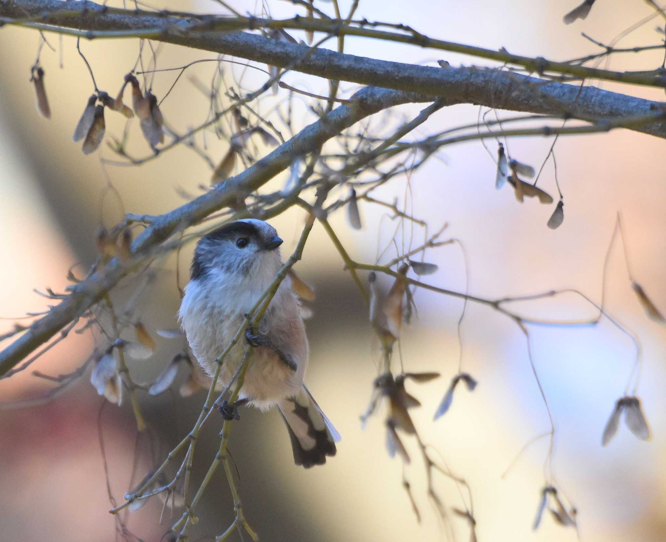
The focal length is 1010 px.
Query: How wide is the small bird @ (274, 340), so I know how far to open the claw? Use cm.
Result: About 4.2 centimeters
